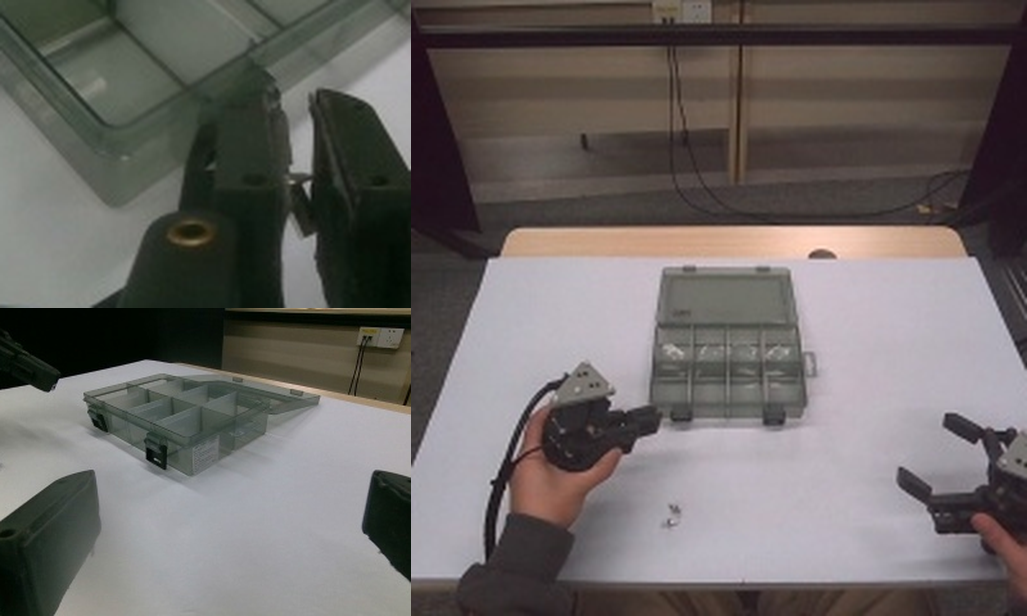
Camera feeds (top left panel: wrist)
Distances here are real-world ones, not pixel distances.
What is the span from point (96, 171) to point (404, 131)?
0.106m

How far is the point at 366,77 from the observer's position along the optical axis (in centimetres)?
20.9

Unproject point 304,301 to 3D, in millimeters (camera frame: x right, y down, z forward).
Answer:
(27, 39, 161)

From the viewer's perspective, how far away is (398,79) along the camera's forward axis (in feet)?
0.692

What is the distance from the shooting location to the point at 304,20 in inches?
6.36

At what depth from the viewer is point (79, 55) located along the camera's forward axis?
0.643ft

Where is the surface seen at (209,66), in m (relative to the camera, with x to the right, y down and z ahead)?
(0.001, -0.027, 0.177)

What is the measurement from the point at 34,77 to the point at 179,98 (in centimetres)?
3.6

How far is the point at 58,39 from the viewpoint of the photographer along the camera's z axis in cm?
19.7

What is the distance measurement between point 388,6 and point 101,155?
0.127m

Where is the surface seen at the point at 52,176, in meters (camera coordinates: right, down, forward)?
(-0.043, 0.006, 0.171)

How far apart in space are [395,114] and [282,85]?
0.043m

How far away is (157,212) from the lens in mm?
169

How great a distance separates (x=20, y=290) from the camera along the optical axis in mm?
153

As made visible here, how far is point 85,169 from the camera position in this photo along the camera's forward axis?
0.164m

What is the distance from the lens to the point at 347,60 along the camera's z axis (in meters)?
0.213

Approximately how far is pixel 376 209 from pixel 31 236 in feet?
0.370
